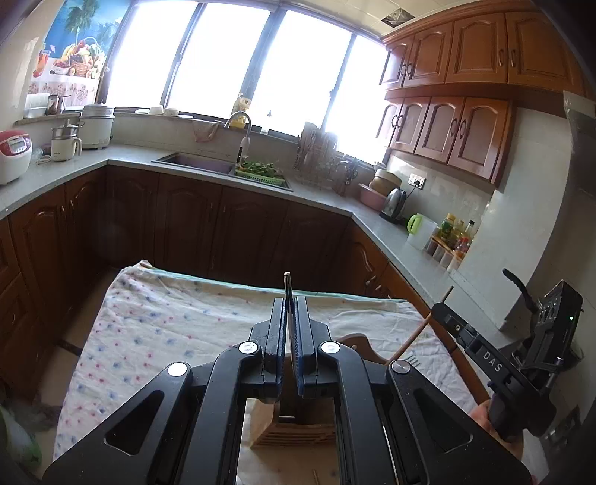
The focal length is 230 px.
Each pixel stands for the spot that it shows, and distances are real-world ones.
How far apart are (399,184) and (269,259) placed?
3.451ft

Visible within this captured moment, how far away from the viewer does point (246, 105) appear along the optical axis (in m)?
1.413

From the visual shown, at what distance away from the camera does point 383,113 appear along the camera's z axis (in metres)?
1.474

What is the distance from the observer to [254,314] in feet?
1.419

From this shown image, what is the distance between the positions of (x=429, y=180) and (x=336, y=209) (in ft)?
2.519

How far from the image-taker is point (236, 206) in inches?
45.37

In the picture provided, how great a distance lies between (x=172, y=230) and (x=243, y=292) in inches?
35.12

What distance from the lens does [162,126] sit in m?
1.339

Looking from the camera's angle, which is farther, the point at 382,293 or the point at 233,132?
the point at 233,132

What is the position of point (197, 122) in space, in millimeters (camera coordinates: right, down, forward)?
(-624, -853, 1365)

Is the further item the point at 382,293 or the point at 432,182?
the point at 432,182

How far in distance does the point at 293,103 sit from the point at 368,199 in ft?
3.102

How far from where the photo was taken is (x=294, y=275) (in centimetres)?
139.6

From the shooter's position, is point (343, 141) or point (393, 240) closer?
point (393, 240)

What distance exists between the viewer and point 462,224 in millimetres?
988

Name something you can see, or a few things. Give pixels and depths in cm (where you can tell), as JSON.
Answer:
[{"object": "flowered cloth", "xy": [168, 321], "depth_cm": 34.5}, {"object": "wooden utensil holder", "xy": [294, 433], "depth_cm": 16.9}, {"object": "fork", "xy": [410, 360]}, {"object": "grey counter", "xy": [320, 194]}, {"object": "kettle", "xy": [394, 202], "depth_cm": 131.9}, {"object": "sink", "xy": [197, 162]}]

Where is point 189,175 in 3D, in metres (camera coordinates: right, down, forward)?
(-0.483, -0.343, 1.032)

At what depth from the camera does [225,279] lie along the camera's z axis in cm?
134.7
